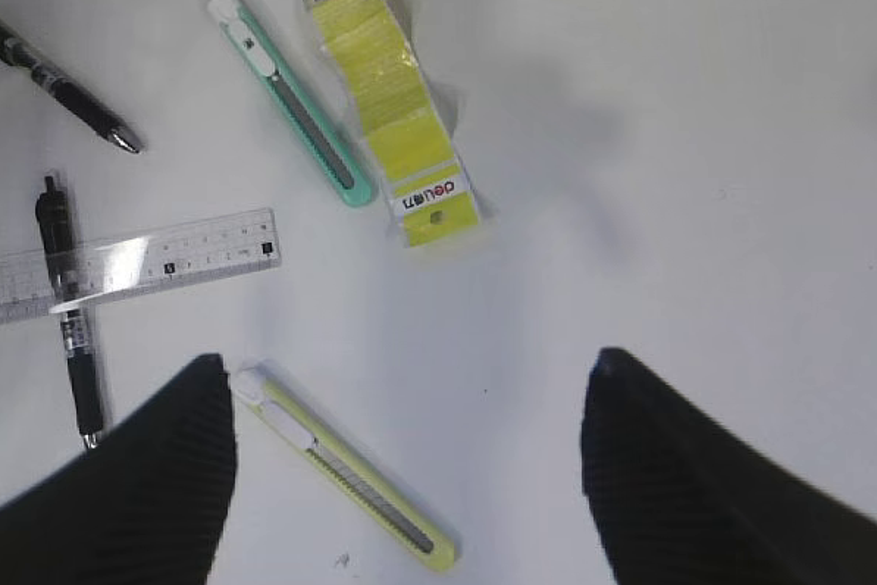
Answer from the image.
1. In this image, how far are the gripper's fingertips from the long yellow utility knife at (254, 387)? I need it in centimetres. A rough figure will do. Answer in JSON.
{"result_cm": 24}
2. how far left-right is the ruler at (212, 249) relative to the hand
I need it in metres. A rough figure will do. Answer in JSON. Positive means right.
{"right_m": -0.09}
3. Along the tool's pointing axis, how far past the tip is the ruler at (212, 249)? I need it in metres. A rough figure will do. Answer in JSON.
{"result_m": 0.22}
